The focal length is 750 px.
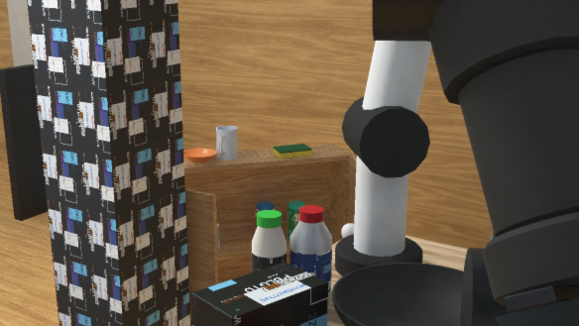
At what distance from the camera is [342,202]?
259.5 cm

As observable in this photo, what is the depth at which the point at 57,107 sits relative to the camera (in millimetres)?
1895

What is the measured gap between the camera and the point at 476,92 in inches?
13.23

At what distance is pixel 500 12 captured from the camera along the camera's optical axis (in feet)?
1.069

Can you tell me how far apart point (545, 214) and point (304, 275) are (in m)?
0.541

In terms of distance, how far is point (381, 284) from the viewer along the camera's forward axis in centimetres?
93.1

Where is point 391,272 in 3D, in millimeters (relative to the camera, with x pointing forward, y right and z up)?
(938, 126, -137)

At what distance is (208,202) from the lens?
6.957 ft

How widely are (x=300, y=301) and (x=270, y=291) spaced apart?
0.034 m

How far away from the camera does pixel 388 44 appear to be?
0.942 m

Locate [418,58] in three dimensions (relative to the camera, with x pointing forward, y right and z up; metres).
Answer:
(0.942, 0.159, 0.128)

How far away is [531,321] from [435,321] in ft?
2.055

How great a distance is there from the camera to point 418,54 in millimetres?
940

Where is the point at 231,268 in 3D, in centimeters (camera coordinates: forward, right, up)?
(267.3, -20.7, -37.5)

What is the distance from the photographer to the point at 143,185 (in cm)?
194.7
